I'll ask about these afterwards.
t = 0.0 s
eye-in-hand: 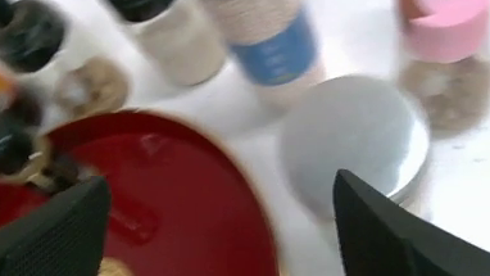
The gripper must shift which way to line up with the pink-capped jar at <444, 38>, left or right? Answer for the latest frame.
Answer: right
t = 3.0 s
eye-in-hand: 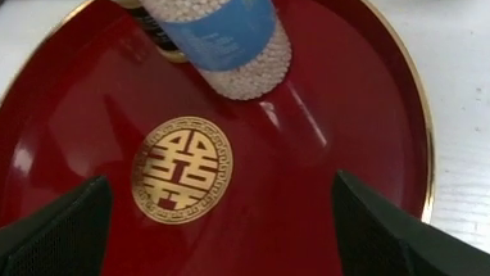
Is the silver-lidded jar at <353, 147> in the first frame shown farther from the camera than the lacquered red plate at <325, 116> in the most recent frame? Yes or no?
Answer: no
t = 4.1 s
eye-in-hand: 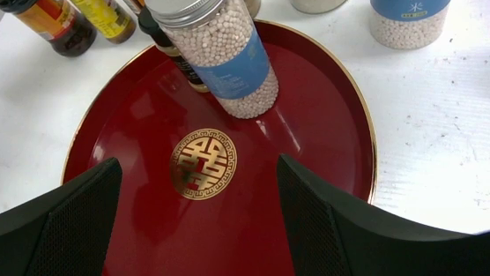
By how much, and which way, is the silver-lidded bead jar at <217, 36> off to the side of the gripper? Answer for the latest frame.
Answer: right: 11 millimeters
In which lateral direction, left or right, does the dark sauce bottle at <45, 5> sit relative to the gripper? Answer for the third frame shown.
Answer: left
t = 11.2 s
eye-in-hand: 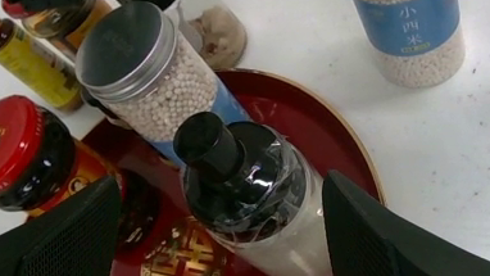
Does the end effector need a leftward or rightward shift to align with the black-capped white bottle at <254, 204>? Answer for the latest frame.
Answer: right
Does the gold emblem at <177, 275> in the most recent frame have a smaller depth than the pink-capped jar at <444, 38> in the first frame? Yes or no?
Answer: no
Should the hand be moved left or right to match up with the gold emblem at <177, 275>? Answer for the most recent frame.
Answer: left
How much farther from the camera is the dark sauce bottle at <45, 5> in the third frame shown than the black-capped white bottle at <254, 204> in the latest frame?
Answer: 185 millimeters
